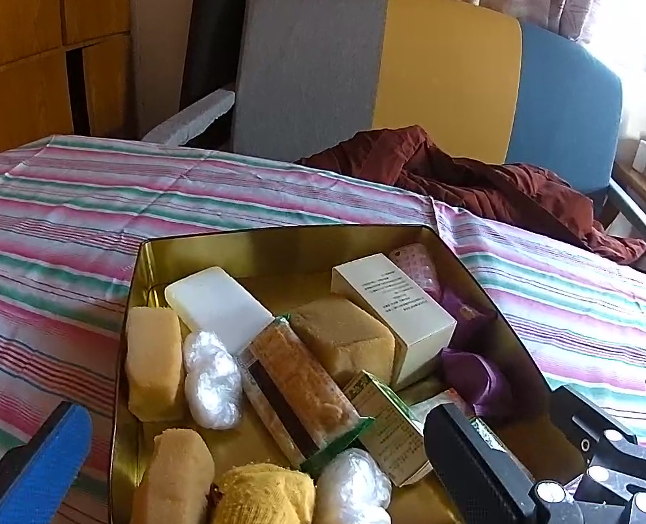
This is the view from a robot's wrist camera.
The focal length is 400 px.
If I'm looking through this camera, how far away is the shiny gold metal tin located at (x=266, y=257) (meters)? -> 0.369m
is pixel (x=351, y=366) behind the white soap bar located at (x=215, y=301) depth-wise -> no
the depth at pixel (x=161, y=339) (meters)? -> 0.230m
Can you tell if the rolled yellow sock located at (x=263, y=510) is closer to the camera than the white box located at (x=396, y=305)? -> yes
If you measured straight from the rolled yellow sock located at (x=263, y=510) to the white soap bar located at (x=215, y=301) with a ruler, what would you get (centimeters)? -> 19.7cm
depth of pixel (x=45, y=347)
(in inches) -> 10.6in
